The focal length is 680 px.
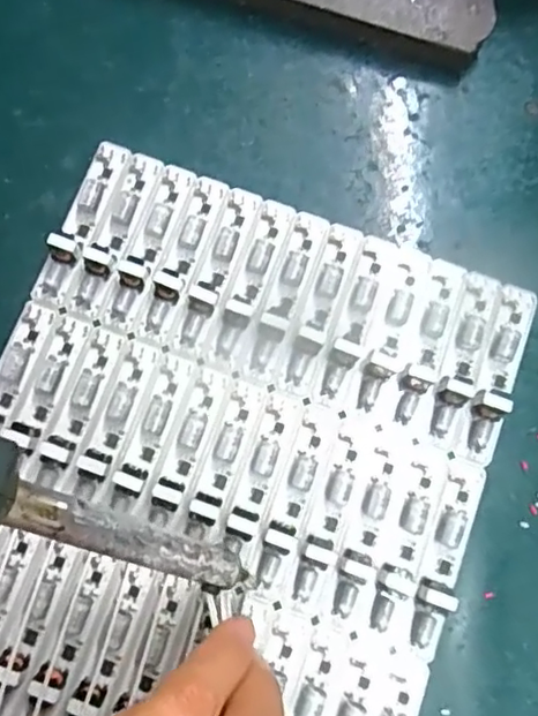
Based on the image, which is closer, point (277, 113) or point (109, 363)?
point (109, 363)

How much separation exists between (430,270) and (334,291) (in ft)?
0.136

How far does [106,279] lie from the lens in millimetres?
274

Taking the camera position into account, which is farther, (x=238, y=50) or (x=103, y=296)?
(x=238, y=50)

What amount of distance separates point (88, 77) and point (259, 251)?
0.369ft

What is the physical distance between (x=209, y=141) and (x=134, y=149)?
33 millimetres

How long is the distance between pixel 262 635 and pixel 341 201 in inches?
6.91

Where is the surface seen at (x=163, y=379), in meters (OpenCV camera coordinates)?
(-0.042, 0.008, 0.269)

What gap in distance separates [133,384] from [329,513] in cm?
9.1

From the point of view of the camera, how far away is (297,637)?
0.836 ft

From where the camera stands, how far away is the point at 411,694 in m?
0.253

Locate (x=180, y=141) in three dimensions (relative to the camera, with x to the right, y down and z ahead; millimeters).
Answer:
(-39, -95, 291)

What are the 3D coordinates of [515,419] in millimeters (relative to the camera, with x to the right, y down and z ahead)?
(97, 24, 273)

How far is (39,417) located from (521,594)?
7.69 inches

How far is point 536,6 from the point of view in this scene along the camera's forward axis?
0.309 m

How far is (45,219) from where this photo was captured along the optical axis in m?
0.281

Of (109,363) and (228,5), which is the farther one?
(228,5)

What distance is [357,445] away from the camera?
0.269 metres

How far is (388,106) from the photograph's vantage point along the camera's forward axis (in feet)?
0.975

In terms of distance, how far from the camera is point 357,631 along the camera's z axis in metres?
0.256

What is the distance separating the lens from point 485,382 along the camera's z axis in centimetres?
27.4
